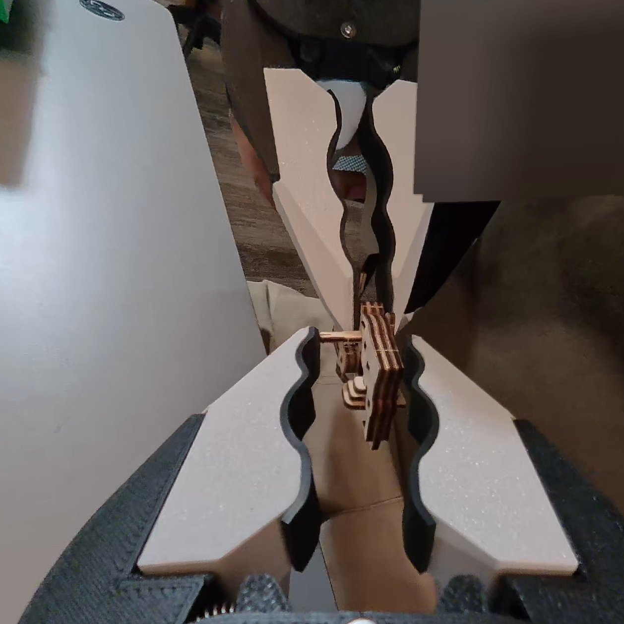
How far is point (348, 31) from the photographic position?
0.169 meters

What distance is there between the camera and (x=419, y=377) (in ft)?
0.340

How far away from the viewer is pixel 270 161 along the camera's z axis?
0.519 feet

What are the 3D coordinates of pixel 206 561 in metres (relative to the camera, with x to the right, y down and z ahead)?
(-0.017, 0.040, 0.061)

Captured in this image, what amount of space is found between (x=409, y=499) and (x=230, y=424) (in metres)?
0.044

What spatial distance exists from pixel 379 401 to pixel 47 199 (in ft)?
0.724

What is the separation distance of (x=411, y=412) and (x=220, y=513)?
0.055 metres

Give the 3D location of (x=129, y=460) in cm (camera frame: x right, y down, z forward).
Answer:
(-7.1, 6.1, 16.4)

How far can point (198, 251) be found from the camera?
26.3 centimetres

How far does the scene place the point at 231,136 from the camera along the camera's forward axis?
1933 millimetres

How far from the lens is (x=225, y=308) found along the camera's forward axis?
0.238 m

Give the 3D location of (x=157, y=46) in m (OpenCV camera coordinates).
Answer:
(-0.135, -0.237, 0.441)

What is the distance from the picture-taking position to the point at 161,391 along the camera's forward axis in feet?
0.622

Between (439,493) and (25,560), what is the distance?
0.463 feet

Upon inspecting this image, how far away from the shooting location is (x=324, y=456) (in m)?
0.271

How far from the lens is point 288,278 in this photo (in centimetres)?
141.7
